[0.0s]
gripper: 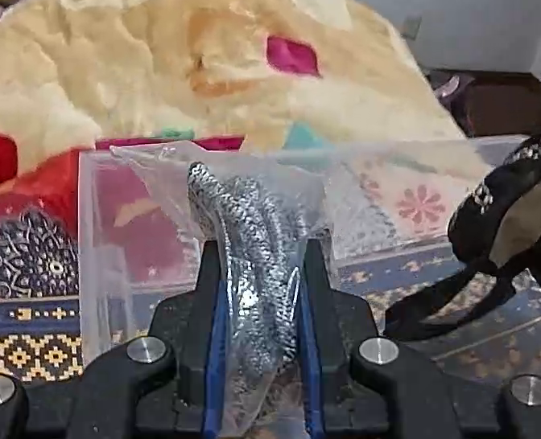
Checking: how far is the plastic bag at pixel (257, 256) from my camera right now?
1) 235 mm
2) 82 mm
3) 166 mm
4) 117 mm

4) 117 mm

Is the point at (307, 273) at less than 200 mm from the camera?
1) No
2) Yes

2) Yes

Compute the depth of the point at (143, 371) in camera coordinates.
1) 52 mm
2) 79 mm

2) 79 mm

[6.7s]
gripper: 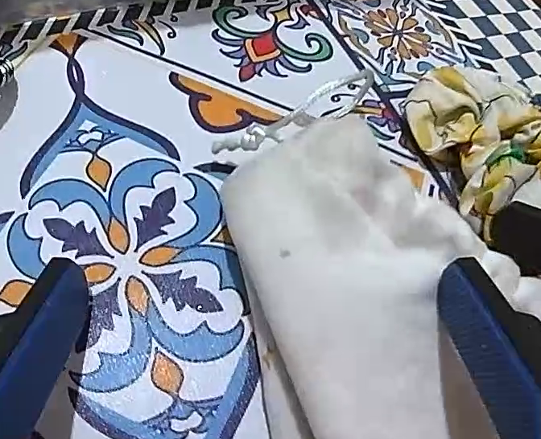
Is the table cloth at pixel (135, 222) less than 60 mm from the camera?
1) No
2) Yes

1) No

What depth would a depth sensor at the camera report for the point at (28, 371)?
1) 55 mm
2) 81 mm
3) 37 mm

2) 81 mm

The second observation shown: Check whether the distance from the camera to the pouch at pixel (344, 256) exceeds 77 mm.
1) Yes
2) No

1) Yes

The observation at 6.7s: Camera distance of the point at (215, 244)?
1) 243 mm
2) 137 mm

2) 137 mm

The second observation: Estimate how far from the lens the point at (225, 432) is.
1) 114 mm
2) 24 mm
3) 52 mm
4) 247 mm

1) 114 mm

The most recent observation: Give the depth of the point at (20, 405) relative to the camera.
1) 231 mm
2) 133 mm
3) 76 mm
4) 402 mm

3) 76 mm

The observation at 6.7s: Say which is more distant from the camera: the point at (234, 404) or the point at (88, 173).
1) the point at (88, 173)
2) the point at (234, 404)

1) the point at (88, 173)

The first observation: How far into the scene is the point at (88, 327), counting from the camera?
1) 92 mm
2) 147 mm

2) 147 mm

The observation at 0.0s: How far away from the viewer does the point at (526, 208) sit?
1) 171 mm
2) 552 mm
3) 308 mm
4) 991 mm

1) 171 mm

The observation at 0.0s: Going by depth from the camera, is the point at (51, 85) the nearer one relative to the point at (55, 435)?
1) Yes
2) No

2) No

